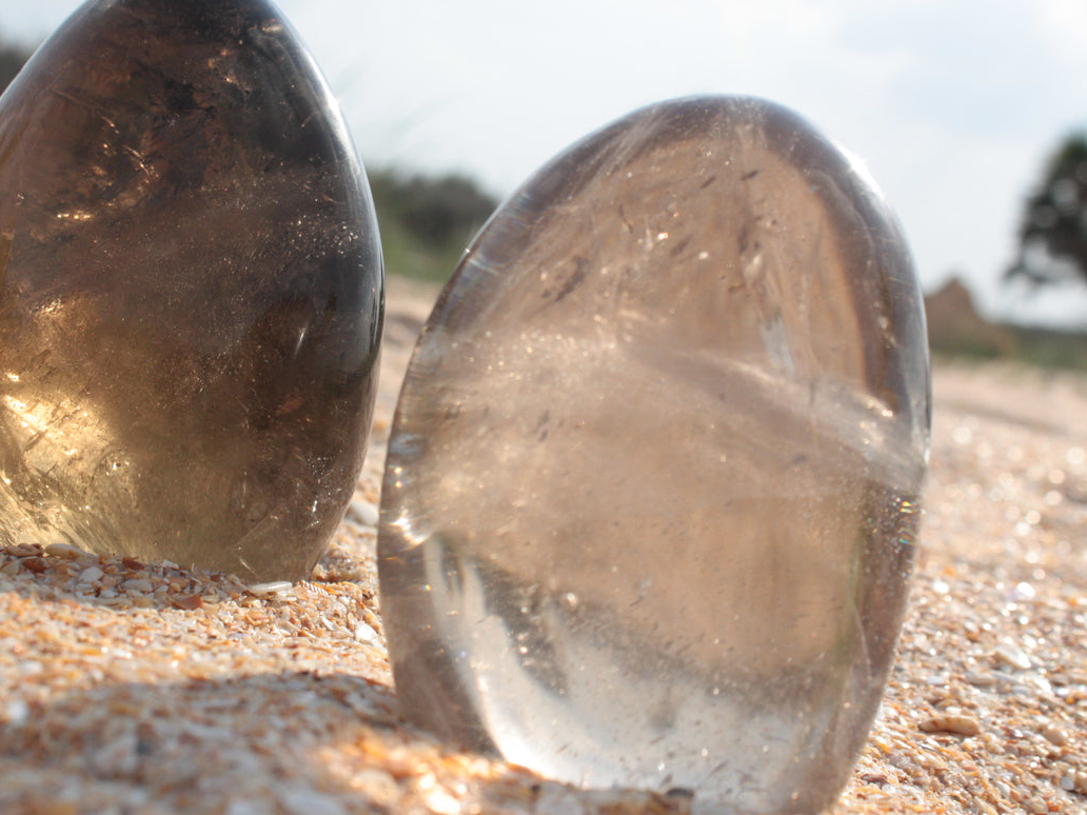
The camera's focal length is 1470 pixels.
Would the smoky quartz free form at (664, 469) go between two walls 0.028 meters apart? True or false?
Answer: false
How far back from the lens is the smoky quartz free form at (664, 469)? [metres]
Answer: 0.155 meters
